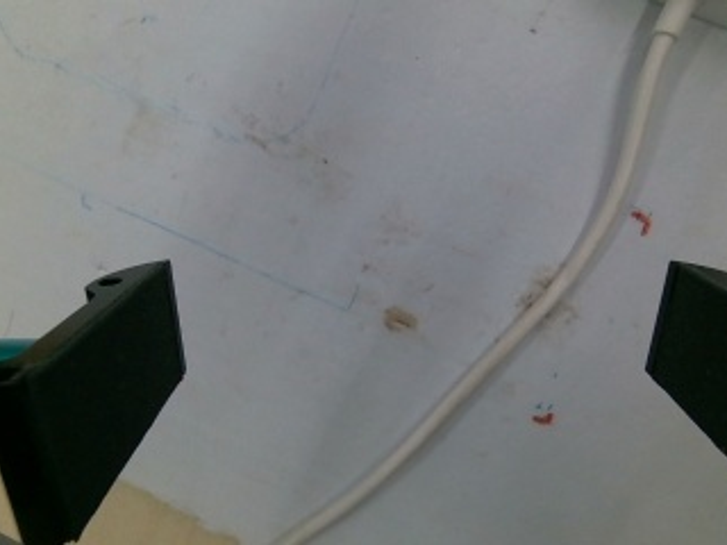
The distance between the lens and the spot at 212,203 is 23.7 centimeters.
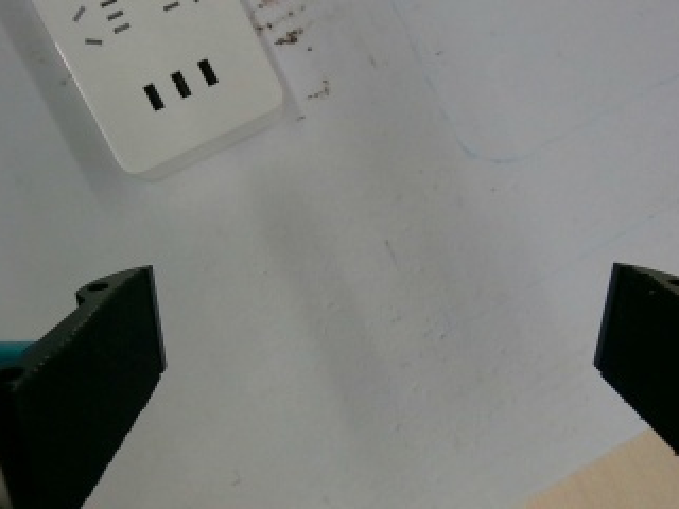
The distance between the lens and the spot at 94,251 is 23.9 centimeters.
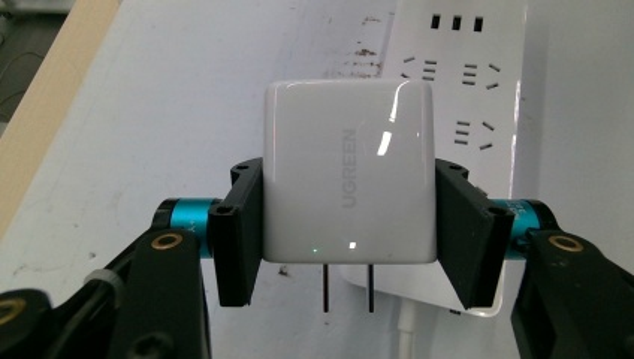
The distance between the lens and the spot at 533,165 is 21.2 centimeters.
